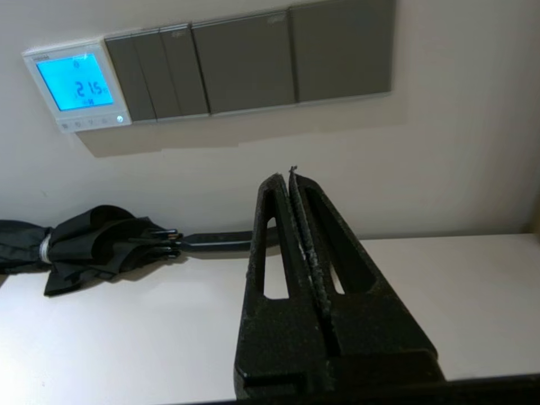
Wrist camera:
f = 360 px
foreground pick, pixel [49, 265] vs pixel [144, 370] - Pixel [144, 370].
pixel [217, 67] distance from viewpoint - 33 centimeters.
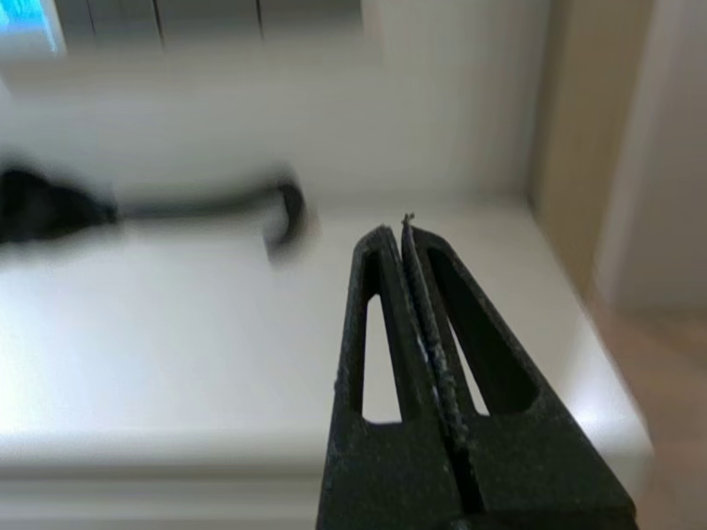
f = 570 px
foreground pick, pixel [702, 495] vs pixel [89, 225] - Pixel [89, 225].
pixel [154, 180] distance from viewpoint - 59 centimeters.
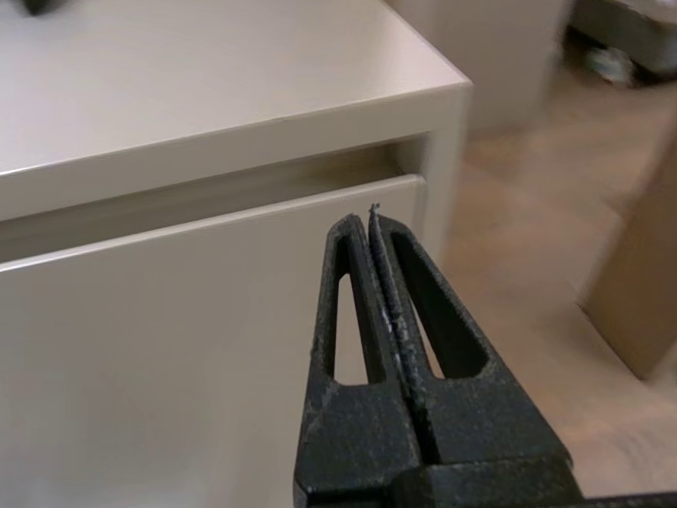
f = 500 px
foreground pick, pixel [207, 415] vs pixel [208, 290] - Pixel [208, 290].
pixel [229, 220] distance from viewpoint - 27 centimeters.
